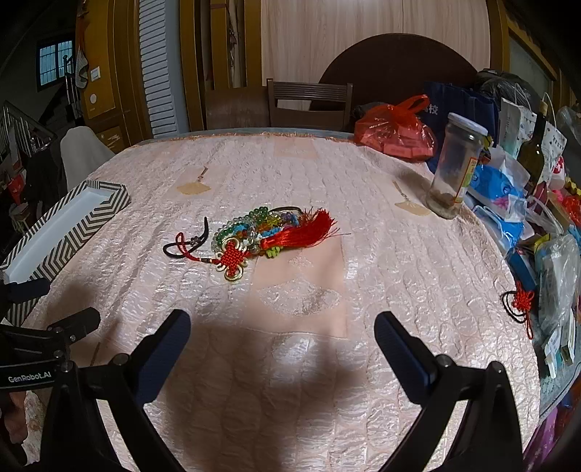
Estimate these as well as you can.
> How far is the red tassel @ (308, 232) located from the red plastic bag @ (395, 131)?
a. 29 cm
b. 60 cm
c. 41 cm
c. 41 cm
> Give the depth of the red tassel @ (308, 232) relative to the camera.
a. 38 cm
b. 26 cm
b. 26 cm
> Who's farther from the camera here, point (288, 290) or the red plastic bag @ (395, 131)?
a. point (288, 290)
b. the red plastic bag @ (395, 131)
b. the red plastic bag @ (395, 131)
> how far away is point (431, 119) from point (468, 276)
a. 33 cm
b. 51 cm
b. 51 cm
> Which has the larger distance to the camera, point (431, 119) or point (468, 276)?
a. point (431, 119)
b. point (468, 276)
a. point (431, 119)
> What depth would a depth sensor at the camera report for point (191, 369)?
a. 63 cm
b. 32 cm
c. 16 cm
c. 16 cm
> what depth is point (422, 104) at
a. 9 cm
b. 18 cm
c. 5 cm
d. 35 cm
d. 35 cm
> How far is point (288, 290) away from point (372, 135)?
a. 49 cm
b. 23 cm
a. 49 cm
